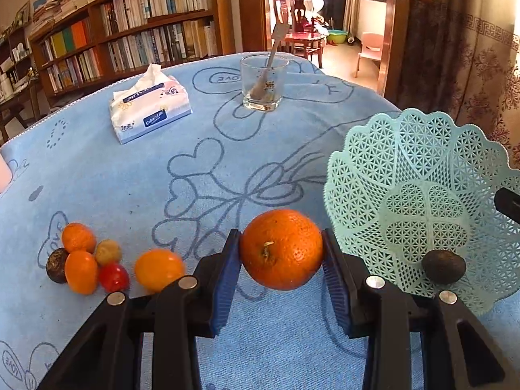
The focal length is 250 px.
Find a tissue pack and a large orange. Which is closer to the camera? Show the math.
Tissue pack: pixel (157, 99), depth ~ 32.5 cm
Large orange: pixel (280, 245), depth ~ 9.7 cm
Compare the depths: 9.7 < 32.5
Closer to the camera: large orange
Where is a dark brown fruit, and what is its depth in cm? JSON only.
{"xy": [444, 267], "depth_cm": 15.4}
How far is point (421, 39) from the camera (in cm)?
77.7
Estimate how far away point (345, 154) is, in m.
0.226
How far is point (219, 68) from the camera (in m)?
0.463
